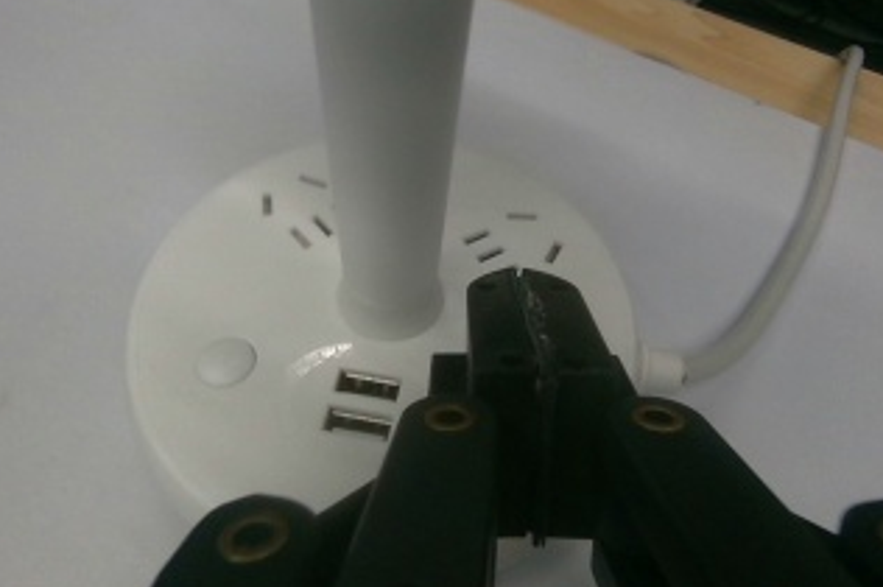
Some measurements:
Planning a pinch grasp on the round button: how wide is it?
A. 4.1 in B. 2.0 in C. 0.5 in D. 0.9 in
C.
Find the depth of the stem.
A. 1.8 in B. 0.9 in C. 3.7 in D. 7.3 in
C.
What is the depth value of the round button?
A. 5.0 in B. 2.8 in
A.
